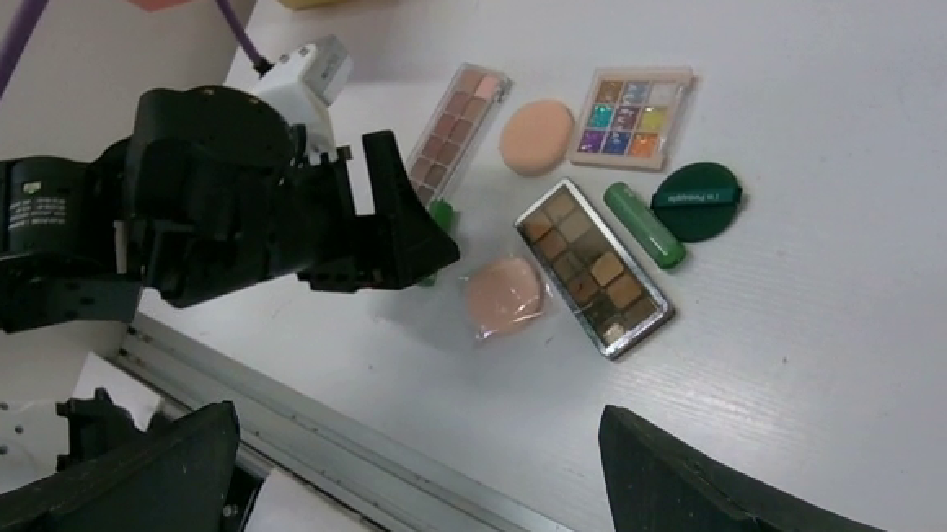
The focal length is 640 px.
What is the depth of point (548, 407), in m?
0.428
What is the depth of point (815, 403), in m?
0.337
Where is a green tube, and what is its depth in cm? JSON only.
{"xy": [633, 212], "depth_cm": 41.0}
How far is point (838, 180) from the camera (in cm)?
35.5
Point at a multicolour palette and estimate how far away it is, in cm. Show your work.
Pixel: (633, 106)
Opposite edges: (612, 167), (646, 69)
Size in pixels = sqrt((646 - 612)^2 + (167 - 69)^2) = 104 px
Actual size: about 7.4 cm
Distance = focal length * actual size / size in pixels = 640 * 7.4 / 104 = 45.5 cm
